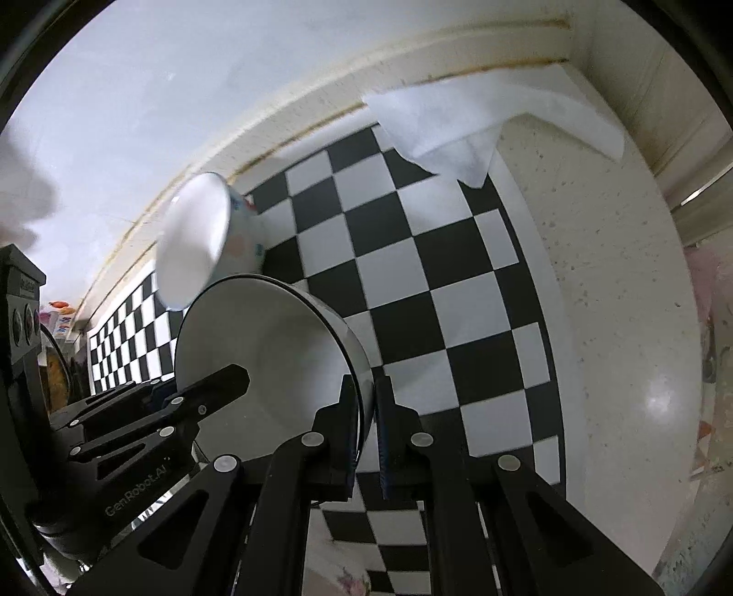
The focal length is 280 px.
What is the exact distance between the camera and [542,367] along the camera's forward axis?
14.0cm

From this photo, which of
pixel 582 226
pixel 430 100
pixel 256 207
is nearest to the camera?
pixel 582 226

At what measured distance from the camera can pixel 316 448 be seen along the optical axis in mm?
69

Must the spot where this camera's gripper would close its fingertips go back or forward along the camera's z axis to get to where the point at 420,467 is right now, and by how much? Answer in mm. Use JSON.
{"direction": "back", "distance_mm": 63}

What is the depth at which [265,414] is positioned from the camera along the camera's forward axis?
0.162m

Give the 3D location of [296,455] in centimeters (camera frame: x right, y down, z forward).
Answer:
(-1.8, 3.8, 6.5)

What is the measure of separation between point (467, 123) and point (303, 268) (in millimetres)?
158

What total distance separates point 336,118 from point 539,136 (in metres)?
0.165

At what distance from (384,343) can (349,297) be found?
0.038 meters

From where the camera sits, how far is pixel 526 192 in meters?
0.142

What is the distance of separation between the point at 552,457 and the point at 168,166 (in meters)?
0.400

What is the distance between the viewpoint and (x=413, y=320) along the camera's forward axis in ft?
0.566

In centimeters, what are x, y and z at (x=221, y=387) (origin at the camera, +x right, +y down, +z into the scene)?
(-8.1, 4.4, 14.2)

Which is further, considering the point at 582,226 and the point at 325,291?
the point at 325,291

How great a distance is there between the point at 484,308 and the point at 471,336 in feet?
0.062

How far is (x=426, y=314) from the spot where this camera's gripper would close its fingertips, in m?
0.064

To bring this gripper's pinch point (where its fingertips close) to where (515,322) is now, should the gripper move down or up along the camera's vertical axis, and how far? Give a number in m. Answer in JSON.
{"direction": "up", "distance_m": 0.029}

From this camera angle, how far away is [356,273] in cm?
18.7

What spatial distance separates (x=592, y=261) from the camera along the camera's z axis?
0.411ft

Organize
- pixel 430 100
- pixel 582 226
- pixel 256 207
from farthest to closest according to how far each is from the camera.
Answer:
pixel 256 207 → pixel 430 100 → pixel 582 226

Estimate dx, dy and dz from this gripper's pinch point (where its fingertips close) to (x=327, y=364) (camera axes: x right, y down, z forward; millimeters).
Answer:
(-22, -5, 30)

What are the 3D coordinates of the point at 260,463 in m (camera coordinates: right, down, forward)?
(-0.029, 0.044, 0.067)

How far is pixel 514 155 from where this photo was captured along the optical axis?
0.142 metres

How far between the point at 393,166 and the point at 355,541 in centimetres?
29.8

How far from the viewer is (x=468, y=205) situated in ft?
0.527

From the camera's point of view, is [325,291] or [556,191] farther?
[325,291]

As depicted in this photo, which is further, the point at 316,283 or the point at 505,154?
the point at 316,283
